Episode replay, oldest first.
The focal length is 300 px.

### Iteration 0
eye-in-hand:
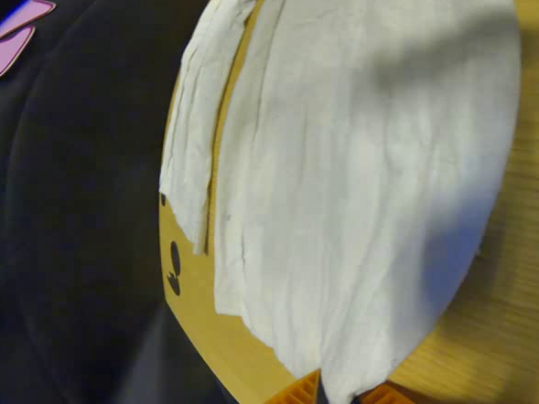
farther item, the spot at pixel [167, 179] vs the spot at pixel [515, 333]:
spot at pixel [167, 179]
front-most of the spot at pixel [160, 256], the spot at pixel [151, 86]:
spot at pixel [151, 86]
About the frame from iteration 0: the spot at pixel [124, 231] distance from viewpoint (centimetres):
49.7

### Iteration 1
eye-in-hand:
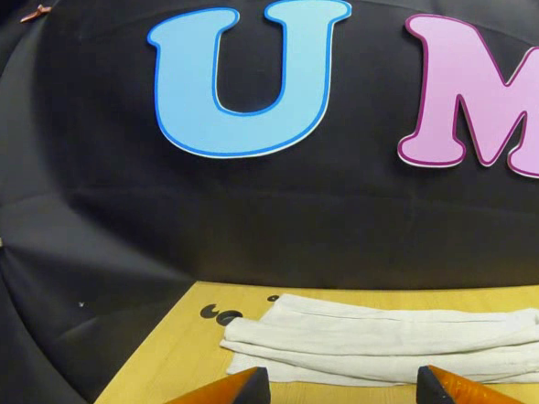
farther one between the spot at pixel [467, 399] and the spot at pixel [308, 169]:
spot at pixel [308, 169]
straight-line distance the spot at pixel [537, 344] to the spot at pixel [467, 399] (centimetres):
46.4

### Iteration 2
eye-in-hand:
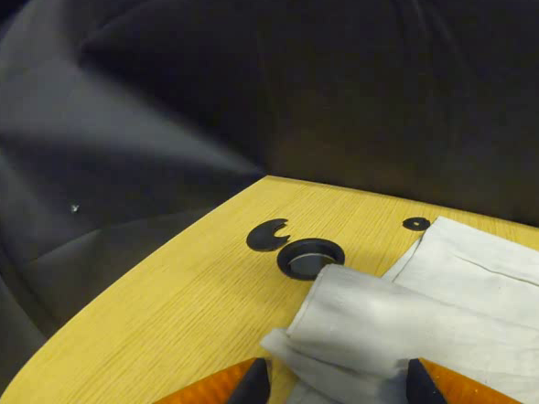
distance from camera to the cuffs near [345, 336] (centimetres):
13.9
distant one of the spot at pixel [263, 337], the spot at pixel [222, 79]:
spot at pixel [222, 79]
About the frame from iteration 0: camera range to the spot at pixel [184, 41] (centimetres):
50.0
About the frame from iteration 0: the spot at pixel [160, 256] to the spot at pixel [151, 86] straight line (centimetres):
37.3

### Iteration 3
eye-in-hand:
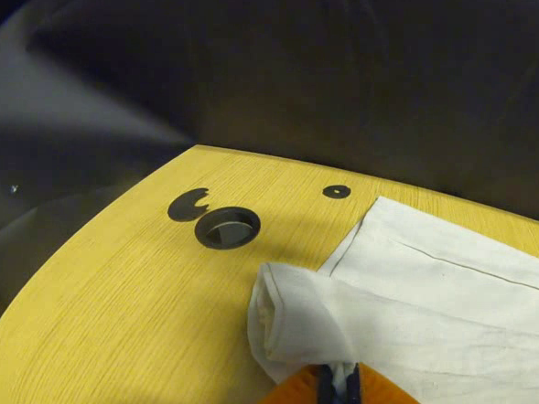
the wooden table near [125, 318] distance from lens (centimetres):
16.7
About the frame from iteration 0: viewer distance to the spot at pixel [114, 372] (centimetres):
42.3
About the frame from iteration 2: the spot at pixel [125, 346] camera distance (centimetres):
16.9
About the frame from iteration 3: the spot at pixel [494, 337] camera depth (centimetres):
12.5
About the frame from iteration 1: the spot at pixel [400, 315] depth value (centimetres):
47.7
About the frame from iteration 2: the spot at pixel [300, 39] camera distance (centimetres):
20.5
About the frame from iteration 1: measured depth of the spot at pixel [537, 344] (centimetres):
28.4
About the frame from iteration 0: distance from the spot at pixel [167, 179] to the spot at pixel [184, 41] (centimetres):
33.0
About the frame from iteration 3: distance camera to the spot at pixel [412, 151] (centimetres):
23.5
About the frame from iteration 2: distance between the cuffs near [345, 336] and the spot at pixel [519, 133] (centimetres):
21.2
